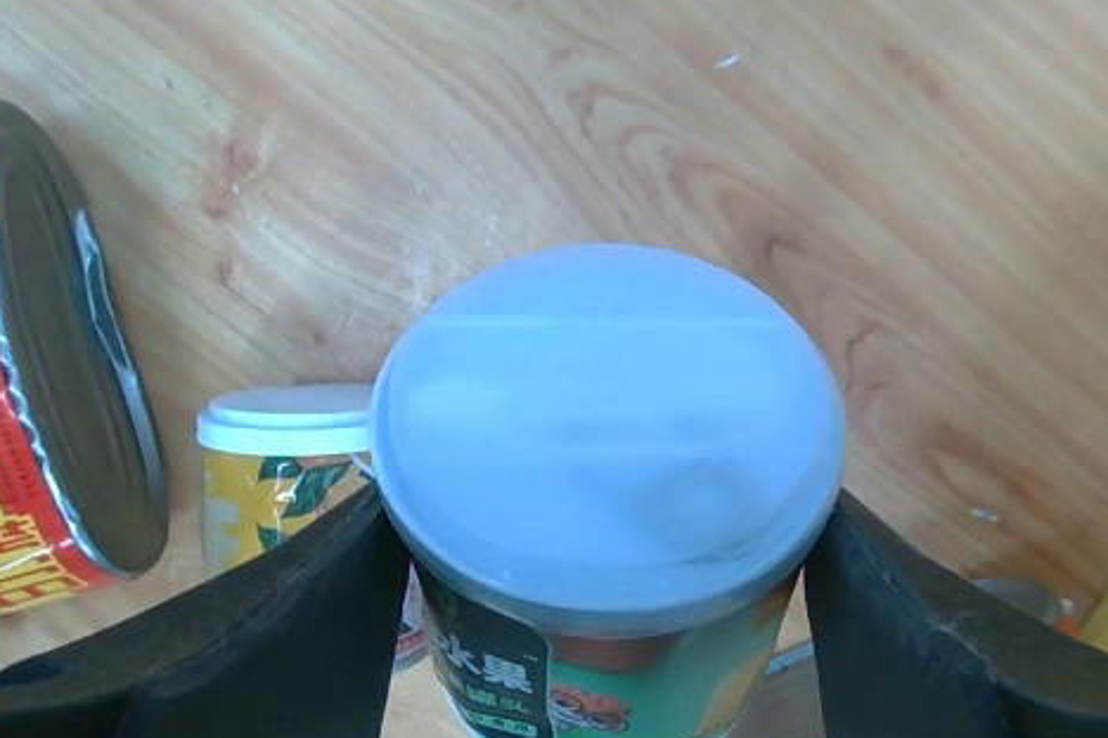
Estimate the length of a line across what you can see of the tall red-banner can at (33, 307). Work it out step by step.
True size ≈ 14.1 cm
Endpoints: (33, 121), (33, 606)
Apparent size = 606 - 121 = 485 px
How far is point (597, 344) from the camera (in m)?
0.132
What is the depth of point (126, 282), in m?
0.297
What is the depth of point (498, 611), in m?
0.112
